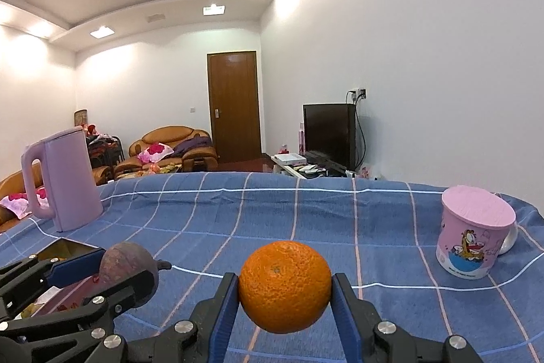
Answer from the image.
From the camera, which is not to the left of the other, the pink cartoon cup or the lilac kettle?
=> The pink cartoon cup.
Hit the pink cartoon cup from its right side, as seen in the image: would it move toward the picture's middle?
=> Yes.
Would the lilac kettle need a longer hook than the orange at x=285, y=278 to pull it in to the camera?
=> Yes.
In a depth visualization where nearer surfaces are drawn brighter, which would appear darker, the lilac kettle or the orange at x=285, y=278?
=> The lilac kettle.
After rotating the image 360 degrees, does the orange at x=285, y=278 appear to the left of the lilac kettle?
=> No.
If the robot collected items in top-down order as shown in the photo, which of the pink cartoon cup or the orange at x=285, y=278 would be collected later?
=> The orange.
